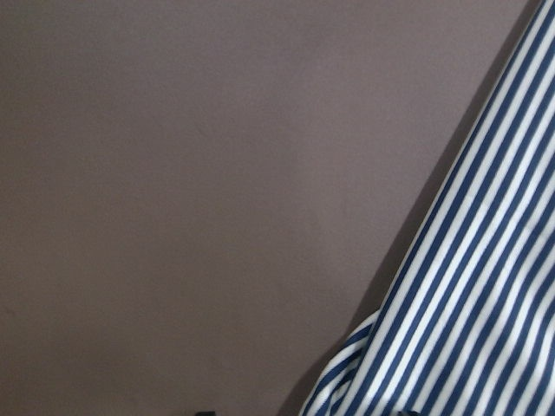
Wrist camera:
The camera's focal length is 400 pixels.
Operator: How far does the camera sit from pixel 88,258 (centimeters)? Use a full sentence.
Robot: The camera sees pixel 88,258 at a depth of 16.8 cm.
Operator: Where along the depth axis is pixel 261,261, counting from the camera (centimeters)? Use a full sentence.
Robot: The range from the camera to pixel 261,261 is 16.6 cm.
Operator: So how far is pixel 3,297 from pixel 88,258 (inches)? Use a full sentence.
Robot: The Euclidean distance from pixel 3,297 to pixel 88,258 measures 1.5 in.
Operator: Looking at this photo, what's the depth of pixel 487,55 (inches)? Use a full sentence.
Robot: Seen from the camera, pixel 487,55 lies at a depth of 6.8 in.
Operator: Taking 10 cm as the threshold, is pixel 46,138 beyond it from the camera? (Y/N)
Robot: Y
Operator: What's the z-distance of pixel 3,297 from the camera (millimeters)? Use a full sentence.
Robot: Pixel 3,297 appears at a camera distance of 166 mm.
